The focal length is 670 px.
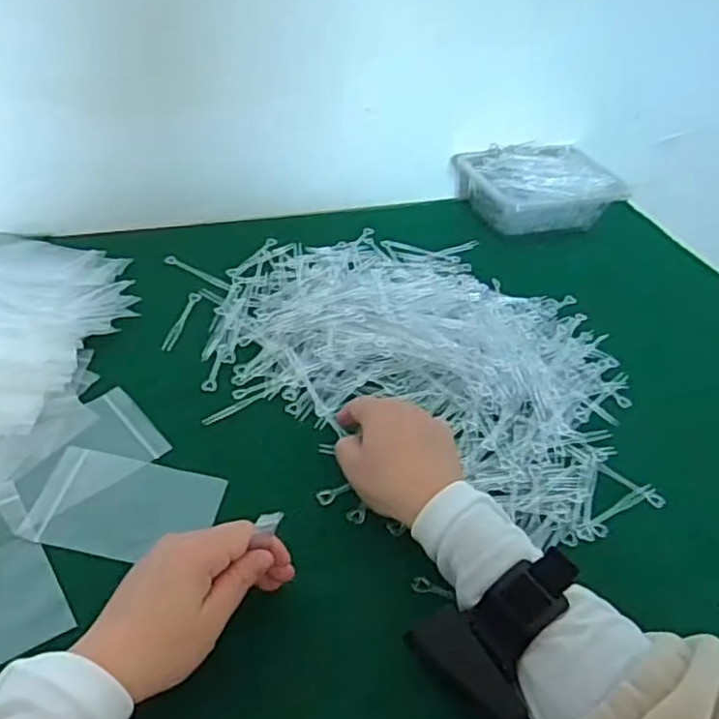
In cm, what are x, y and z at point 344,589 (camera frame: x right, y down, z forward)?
(-1.1, 16.8, 48.2)

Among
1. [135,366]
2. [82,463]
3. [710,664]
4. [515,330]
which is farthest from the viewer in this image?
[515,330]

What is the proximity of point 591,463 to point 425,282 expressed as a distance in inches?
9.29

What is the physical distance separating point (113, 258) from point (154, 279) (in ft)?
0.150

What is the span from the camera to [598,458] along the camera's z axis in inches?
21.42

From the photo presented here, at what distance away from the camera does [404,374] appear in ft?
1.932

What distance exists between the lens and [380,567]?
1.556ft

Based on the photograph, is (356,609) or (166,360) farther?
(166,360)

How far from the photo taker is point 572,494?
20.04 inches

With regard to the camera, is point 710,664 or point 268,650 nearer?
point 710,664

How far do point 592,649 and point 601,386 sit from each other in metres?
0.305

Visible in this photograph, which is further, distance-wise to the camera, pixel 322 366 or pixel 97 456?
pixel 322 366

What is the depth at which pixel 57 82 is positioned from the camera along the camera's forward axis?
2.836ft

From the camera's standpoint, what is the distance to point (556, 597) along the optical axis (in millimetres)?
376

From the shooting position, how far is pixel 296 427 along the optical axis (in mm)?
537

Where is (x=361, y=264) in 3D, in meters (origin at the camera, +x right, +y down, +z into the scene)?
(0.002, -0.097, 0.692)

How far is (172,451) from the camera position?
0.500 meters

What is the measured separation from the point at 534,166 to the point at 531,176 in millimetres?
23

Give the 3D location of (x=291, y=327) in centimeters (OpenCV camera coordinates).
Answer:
(-6.2, -2.9, 61.1)

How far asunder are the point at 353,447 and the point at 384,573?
0.316 feet

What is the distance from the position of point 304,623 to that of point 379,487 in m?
0.133

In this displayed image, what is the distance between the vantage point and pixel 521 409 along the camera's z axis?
1.873 feet

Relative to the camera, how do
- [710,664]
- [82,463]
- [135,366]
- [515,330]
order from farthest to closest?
1. [515,330]
2. [135,366]
3. [82,463]
4. [710,664]
